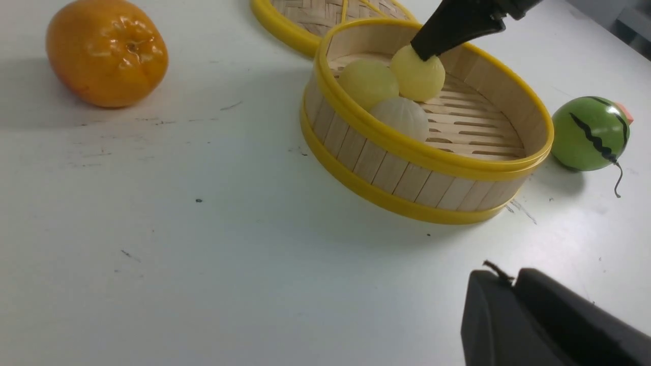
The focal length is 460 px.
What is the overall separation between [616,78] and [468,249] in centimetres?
57.3

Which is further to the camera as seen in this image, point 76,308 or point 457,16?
point 457,16

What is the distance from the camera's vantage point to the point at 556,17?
0.90 meters

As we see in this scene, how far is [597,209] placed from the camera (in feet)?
1.50

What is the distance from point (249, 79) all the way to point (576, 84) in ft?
1.65

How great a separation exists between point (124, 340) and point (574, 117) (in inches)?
17.44

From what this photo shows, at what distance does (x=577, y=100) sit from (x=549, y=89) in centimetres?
17.6

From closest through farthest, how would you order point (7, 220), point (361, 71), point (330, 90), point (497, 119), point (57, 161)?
point (7, 220)
point (57, 161)
point (330, 90)
point (361, 71)
point (497, 119)

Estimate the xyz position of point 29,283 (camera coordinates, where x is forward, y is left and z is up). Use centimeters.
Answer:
(24.9, 16.1, -5.1)

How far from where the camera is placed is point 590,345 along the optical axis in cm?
8.6

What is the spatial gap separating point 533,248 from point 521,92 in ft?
0.53

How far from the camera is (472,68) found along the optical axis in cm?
48.8

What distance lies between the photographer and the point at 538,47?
2.444 ft

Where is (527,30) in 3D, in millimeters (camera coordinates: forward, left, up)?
(794, -343, 272)

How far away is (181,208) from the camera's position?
12.31 inches

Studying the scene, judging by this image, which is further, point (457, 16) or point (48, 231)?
point (457, 16)

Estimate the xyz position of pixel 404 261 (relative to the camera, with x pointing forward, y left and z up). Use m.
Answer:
(0.336, -0.056, -0.053)

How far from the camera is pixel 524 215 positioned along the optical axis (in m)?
0.41

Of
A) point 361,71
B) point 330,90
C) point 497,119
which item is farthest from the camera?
point 497,119

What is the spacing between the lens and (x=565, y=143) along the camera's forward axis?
467mm

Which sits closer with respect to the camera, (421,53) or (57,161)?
(57,161)

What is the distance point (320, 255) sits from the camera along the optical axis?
318 millimetres

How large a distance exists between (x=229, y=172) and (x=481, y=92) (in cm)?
29.3
